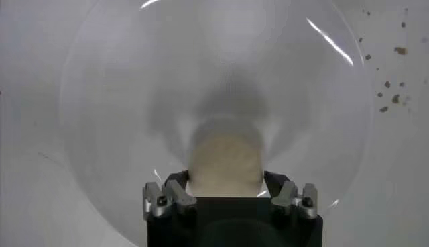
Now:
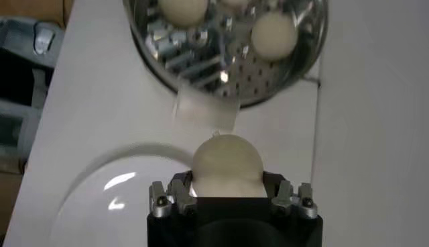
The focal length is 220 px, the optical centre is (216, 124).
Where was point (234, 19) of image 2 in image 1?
out of view
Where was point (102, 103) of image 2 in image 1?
out of view
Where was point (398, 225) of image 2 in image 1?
out of view
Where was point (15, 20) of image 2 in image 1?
out of view
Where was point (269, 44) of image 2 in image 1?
out of view
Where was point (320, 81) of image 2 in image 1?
out of view
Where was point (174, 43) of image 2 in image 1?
out of view
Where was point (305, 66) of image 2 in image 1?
out of view
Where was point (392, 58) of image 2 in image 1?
out of view
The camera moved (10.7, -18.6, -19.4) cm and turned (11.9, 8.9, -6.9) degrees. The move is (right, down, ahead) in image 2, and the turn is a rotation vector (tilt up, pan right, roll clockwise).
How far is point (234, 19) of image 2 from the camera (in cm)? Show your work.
Same point in image 1: out of view, so can't triangulate
Depth ~ 37.2 cm
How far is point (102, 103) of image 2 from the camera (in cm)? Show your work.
Same point in image 1: out of view, so can't triangulate
Depth ~ 45.2 cm
